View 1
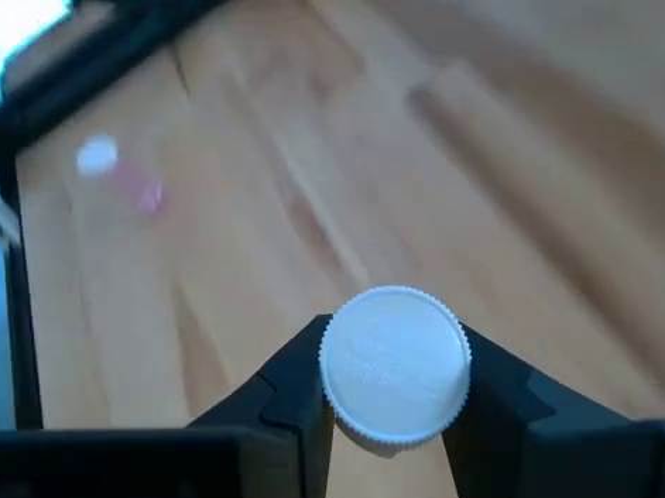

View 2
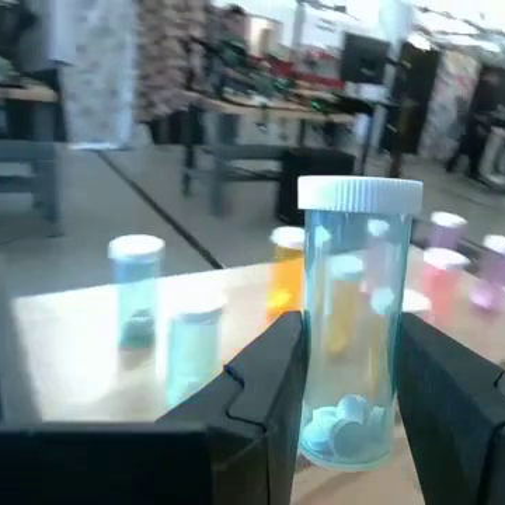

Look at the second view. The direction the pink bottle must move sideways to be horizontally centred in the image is left.
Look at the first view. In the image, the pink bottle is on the left.
